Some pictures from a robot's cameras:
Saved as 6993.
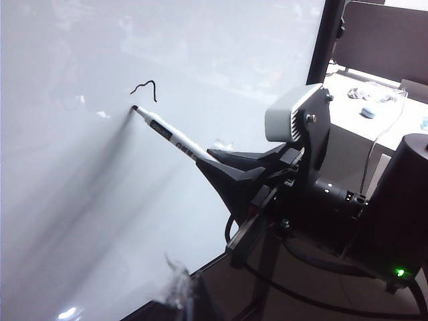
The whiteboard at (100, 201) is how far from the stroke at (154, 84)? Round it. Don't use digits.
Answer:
Fifteen centimetres.
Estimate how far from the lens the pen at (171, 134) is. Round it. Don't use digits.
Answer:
Thirty-one centimetres.
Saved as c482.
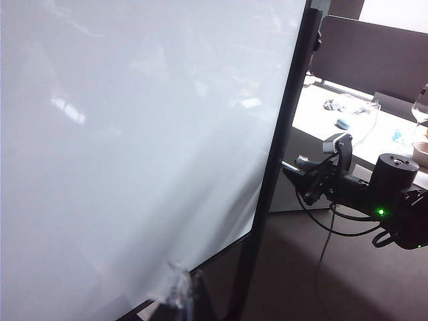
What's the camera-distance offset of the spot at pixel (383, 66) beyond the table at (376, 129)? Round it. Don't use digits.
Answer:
Twenty-five centimetres.
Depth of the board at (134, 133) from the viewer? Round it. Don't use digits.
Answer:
Thirty-six centimetres.
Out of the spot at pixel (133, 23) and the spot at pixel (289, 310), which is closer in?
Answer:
The spot at pixel (133, 23).
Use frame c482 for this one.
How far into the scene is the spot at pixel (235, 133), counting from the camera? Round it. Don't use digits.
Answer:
Fifty centimetres.
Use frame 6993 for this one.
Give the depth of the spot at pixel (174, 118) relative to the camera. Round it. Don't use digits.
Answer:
Thirty-eight centimetres.
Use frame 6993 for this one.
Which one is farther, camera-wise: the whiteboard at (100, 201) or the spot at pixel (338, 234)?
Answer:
The whiteboard at (100, 201).
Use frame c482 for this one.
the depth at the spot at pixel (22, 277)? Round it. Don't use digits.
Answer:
Thirty-three centimetres.
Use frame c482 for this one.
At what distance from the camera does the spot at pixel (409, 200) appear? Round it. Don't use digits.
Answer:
Forty-eight centimetres.
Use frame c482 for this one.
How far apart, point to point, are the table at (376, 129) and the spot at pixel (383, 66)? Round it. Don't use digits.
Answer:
Forty-five centimetres.
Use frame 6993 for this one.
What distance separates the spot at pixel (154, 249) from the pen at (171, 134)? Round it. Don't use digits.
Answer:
Twenty-three centimetres.
